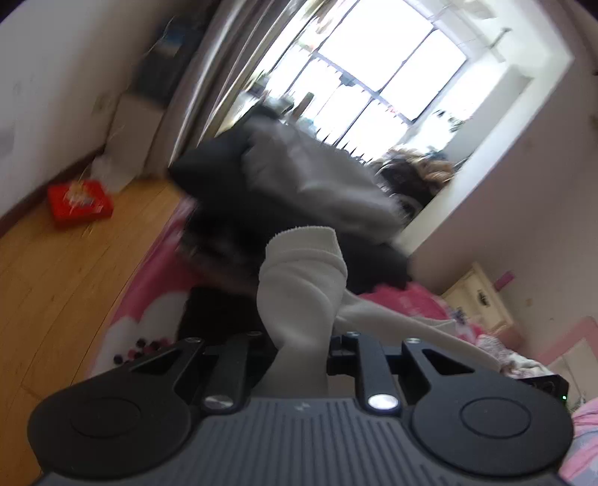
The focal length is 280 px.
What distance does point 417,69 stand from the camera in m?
2.302

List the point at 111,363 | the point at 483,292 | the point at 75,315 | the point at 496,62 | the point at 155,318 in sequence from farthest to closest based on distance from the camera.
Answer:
the point at 496,62 → the point at 483,292 → the point at 75,315 → the point at 155,318 → the point at 111,363

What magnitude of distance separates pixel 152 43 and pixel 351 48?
2152 millimetres

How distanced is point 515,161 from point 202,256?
1.865m

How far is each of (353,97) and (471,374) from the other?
9.779 ft

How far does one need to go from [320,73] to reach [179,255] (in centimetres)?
274.2

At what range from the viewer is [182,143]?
117.1cm

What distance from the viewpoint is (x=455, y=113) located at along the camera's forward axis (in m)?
2.184

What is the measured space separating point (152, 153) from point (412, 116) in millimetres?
2646

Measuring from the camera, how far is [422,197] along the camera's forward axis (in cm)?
196.8

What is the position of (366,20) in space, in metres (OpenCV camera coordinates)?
(0.654, -2.387, 2.024)

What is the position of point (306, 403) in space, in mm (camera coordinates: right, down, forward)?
(1, 35, 61)

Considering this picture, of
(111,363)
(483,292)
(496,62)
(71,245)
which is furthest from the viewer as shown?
(496,62)

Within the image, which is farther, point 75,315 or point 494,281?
point 494,281

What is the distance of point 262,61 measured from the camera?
4.480ft

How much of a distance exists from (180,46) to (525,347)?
252.4 centimetres

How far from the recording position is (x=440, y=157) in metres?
1.828

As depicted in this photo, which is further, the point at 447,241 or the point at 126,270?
the point at 447,241

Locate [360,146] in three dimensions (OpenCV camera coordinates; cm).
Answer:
(62.7, -117.9, 279.2)

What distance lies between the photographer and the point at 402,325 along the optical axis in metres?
0.147

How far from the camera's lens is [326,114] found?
8.558 ft

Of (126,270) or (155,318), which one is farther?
(126,270)

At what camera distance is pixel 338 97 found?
8.198 feet
